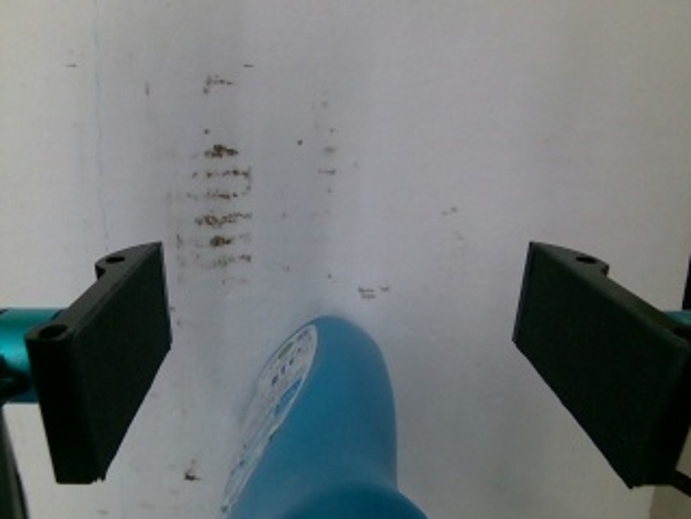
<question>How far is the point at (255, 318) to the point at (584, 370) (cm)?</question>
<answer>Best guess: 17.7 cm.</answer>
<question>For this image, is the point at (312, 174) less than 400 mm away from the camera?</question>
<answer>yes</answer>
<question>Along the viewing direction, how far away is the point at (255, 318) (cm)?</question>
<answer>24.3 cm or so.</answer>
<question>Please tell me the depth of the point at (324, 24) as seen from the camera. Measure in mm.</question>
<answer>Maybe 223 mm.</answer>
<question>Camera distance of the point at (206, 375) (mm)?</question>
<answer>About 246 mm from the camera.</answer>
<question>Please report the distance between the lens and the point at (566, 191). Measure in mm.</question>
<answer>243 mm from the camera.</answer>
